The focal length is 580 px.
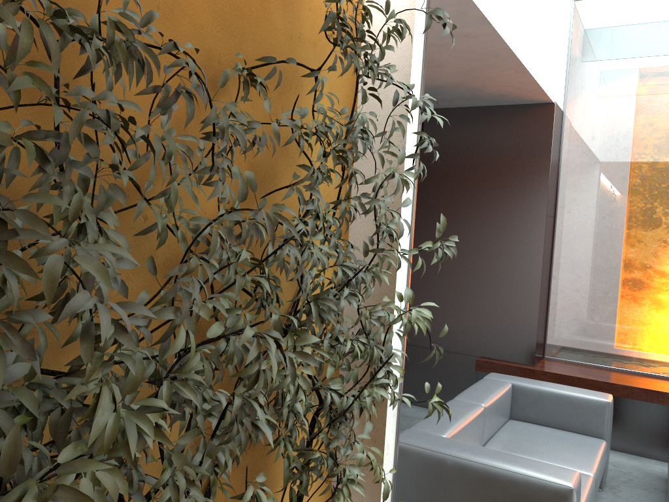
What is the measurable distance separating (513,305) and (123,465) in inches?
182

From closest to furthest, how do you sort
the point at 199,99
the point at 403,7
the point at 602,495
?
the point at 199,99 < the point at 403,7 < the point at 602,495

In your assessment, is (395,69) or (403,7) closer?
(395,69)

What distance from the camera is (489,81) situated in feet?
15.3

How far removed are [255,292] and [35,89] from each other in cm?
85

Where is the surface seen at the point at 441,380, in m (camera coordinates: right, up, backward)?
(1.06, -1.28, -5.75)

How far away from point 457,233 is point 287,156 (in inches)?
148

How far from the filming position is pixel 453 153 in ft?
18.6

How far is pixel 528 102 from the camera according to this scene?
529 centimetres

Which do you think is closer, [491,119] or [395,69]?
[395,69]

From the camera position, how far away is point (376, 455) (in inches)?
101

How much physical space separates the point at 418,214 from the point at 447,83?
1472 millimetres

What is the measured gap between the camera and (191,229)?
58.7 inches

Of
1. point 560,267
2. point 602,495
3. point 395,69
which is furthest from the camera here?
point 560,267

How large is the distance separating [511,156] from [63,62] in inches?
183

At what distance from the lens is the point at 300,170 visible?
2.25m

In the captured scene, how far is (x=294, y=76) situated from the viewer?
7.13ft

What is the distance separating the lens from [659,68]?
205 inches

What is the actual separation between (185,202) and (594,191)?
4757 mm

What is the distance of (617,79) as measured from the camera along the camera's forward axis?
5.38 metres

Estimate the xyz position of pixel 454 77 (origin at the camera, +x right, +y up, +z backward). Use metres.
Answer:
(0.95, 1.38, -4.61)

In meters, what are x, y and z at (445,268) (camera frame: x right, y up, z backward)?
(1.10, -0.18, -5.71)

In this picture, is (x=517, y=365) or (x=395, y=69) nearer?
(x=395, y=69)
